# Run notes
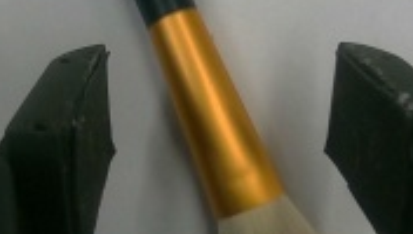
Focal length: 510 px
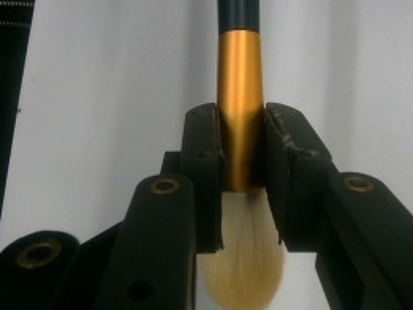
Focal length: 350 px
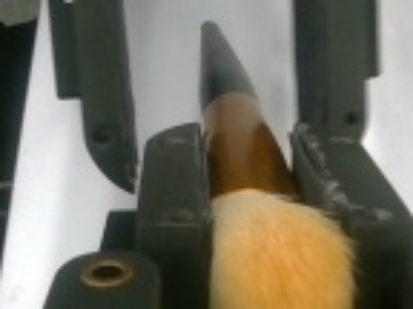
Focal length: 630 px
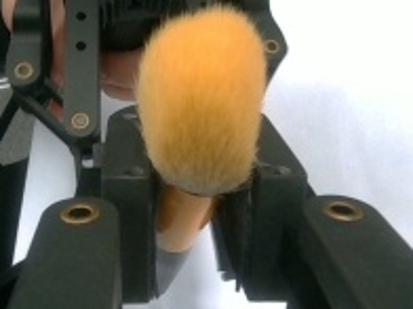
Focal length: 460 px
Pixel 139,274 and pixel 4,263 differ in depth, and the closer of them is pixel 139,274.
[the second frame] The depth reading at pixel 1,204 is 20 cm.
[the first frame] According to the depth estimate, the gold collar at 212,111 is 11 cm from the camera.
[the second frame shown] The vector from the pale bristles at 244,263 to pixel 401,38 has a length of 16 cm.
